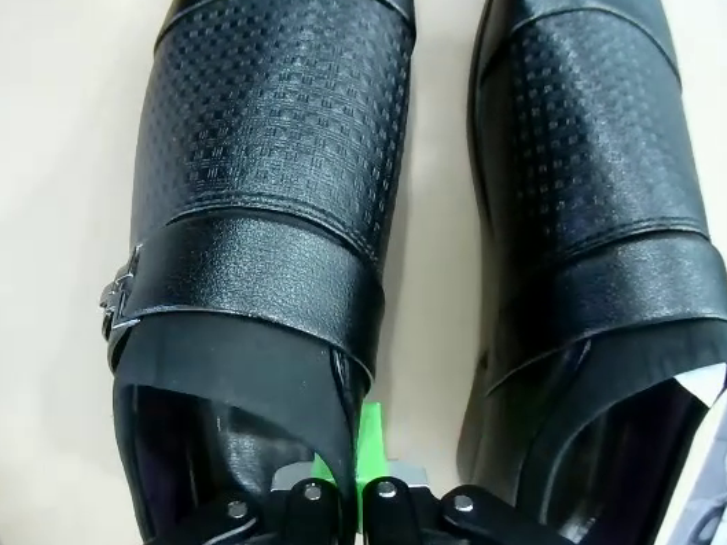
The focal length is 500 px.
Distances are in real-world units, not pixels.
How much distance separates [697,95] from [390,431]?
0.210 metres

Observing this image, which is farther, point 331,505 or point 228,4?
point 228,4

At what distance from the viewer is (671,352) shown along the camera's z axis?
105 mm

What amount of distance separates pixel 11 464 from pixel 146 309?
196 mm

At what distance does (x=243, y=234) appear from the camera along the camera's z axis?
10.5cm

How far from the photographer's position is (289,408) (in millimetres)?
93

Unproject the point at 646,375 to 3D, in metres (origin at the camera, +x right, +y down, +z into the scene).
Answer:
(0.069, 0.024, 0.106)

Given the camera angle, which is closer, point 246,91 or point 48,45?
point 246,91

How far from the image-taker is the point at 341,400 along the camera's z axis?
0.342 feet

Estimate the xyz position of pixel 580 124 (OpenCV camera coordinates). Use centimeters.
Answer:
(6.3, -4.3, 13.1)

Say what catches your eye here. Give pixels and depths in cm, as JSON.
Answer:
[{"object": "buckled black textured-leather shoe", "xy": [270, 162], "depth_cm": 11.2}]

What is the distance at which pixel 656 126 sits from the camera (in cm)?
12.8

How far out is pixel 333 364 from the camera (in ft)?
0.345

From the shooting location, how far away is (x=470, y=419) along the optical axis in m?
0.207

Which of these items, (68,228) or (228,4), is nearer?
(228,4)

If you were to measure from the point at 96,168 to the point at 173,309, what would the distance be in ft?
0.357

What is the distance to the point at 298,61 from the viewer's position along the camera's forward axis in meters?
0.120
